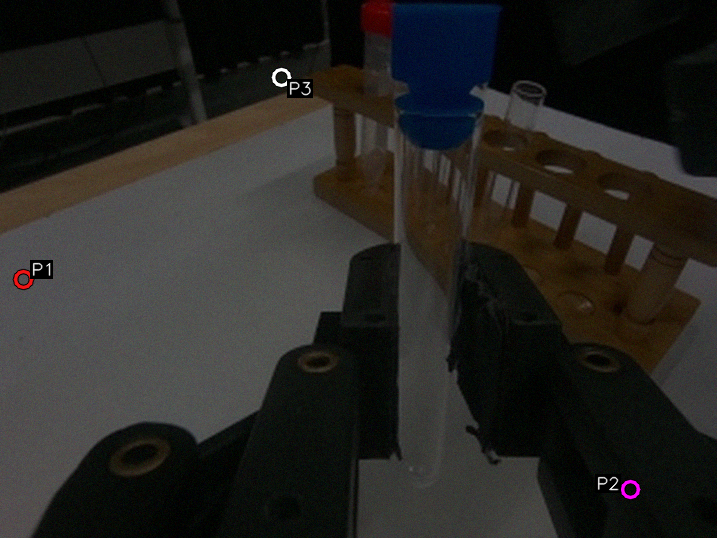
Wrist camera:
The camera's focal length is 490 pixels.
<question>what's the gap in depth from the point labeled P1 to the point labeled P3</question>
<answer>Looks like 1.932m.</answer>
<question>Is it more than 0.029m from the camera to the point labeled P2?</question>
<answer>Yes.</answer>
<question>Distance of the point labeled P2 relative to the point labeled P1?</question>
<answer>roughly 0.333m</answer>
